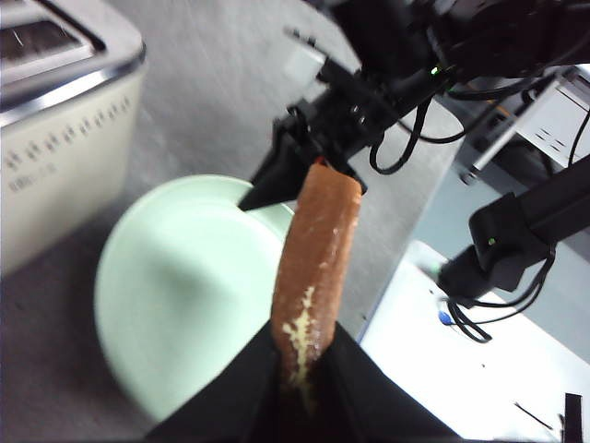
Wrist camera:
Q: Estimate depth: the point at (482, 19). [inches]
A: Approx. 11.2 in
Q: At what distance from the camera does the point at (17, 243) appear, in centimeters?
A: Approx. 31.2 cm
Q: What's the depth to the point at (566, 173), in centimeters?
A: Approx. 44.9 cm
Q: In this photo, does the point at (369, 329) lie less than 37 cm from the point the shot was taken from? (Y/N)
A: N
